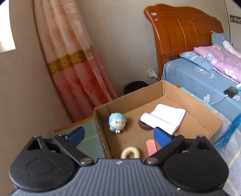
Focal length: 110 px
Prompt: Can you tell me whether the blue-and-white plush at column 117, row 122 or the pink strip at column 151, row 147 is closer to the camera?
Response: Going with the pink strip.

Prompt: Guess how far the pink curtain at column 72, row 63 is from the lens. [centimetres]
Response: Looks like 57.1 centimeters.

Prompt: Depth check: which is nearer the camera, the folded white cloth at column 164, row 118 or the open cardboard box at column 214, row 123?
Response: The nearer one is the open cardboard box.

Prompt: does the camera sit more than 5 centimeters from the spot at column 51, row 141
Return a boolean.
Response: True

